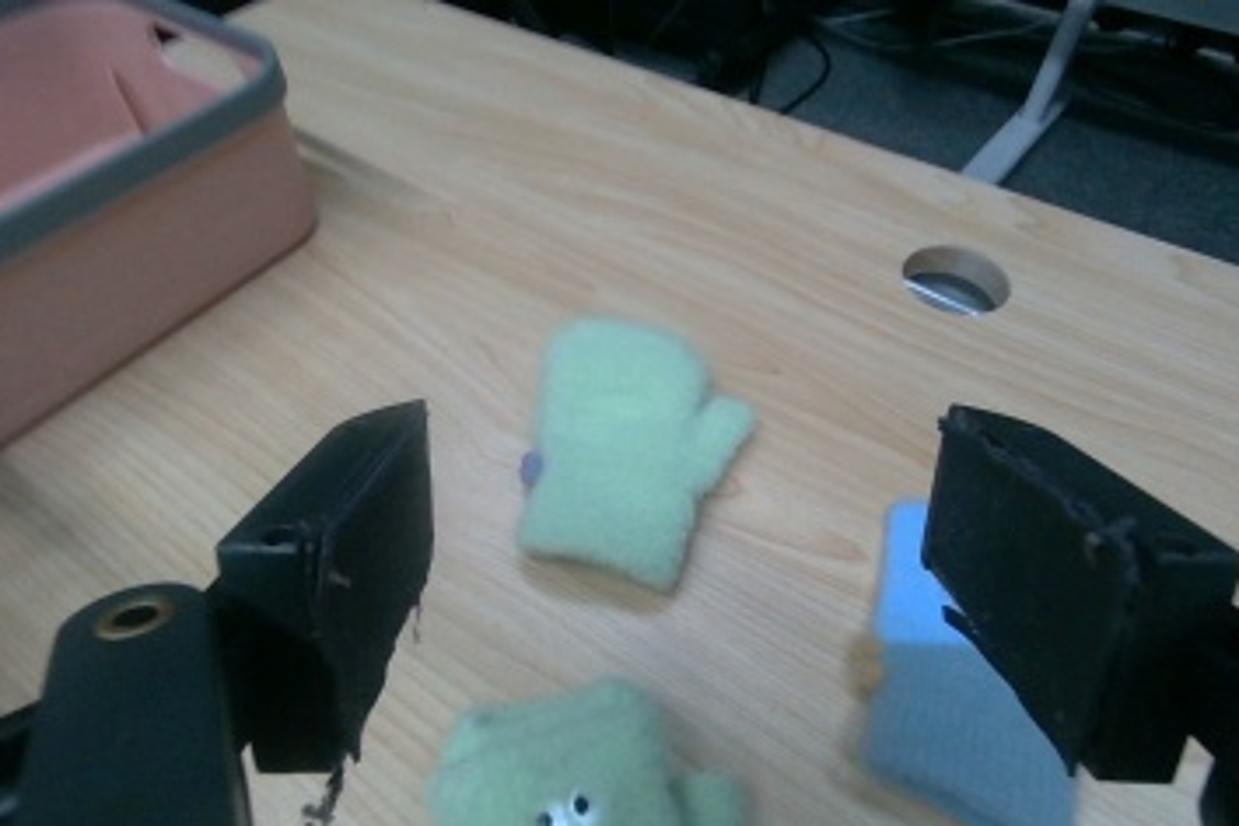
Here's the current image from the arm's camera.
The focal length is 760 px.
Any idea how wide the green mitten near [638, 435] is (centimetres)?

7 cm

